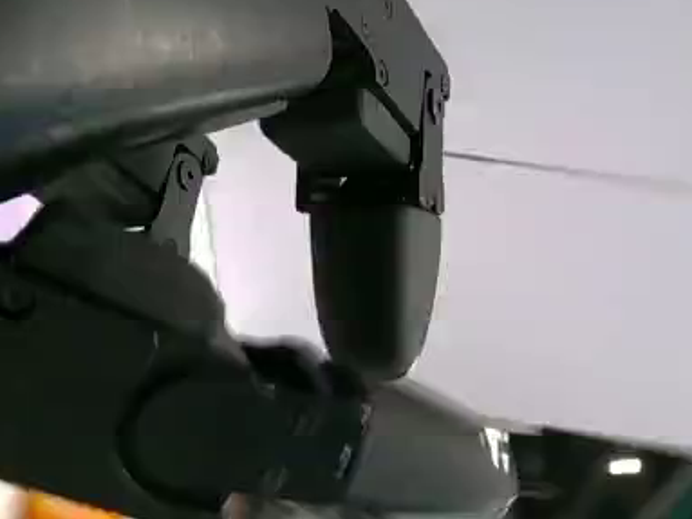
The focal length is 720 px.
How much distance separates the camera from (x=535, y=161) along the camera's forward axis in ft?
1.824

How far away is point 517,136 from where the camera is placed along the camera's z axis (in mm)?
544

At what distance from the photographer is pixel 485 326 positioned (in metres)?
0.699

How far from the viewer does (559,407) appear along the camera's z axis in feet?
2.534

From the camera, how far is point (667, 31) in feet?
1.519

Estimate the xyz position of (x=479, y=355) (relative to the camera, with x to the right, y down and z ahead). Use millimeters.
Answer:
(137, 99, 733)

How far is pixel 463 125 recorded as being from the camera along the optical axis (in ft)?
1.792

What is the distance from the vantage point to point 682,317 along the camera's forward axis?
25.44 inches

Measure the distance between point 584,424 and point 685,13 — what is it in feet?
1.571

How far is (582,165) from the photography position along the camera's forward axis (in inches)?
21.66

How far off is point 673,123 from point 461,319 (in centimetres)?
27.3

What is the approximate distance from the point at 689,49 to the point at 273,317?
0.460m

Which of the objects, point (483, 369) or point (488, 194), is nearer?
point (488, 194)

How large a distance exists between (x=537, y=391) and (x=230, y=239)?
0.361 metres

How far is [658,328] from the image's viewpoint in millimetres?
661

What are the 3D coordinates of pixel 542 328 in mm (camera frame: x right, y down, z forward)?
(189, 67, 687)

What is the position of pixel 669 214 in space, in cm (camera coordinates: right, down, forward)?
(25.8, -3.6, 56.8)

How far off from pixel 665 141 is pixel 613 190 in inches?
2.22

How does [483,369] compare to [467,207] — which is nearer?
[467,207]

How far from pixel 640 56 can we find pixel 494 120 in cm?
10.9
